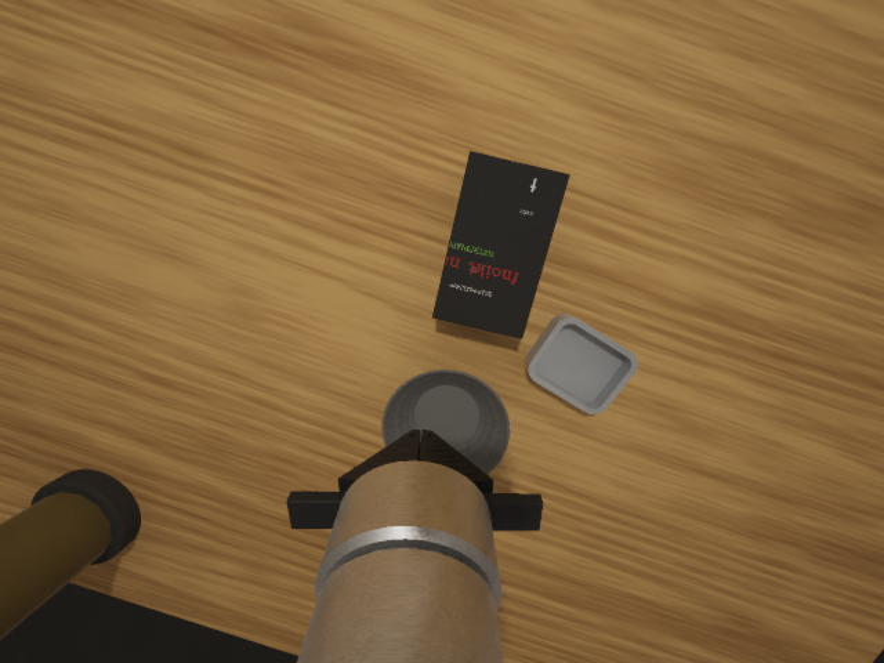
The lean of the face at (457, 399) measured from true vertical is 90 degrees.
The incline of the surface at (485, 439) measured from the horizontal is 49 degrees.
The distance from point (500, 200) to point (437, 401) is 0.162 m.
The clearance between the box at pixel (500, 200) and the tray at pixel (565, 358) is 0.020 m.
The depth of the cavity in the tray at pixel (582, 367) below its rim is 0.014 m.
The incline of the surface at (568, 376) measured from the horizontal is 0 degrees.
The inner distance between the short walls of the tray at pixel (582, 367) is 0.061 m.
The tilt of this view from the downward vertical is 12 degrees.
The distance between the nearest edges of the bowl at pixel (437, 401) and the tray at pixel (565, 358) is 0.030 m.
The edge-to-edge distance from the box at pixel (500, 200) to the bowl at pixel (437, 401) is 0.035 m.
